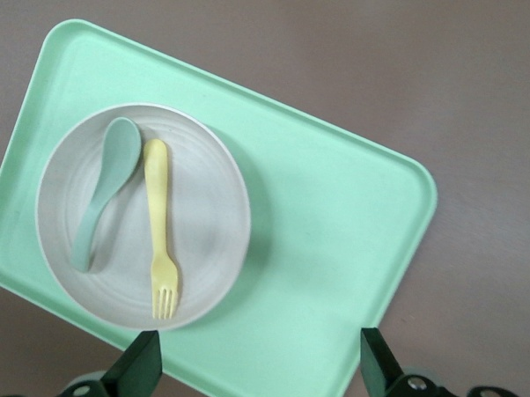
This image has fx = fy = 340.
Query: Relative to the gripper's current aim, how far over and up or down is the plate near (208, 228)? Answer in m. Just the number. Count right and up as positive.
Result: [-0.057, 0.028]
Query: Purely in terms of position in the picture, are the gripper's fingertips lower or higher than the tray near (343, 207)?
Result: lower
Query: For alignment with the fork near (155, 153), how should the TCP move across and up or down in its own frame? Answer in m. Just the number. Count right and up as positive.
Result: [-0.102, 0.096]
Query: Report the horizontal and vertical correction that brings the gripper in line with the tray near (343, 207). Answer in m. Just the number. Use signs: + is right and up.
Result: [0.064, 0.049]
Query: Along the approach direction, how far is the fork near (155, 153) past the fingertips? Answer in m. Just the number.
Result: 0.152
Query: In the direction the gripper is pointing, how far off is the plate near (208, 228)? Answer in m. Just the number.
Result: 0.151
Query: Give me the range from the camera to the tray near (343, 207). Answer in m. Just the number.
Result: 0.295
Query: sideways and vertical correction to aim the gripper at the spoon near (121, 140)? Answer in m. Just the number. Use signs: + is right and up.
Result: [-0.130, 0.107]
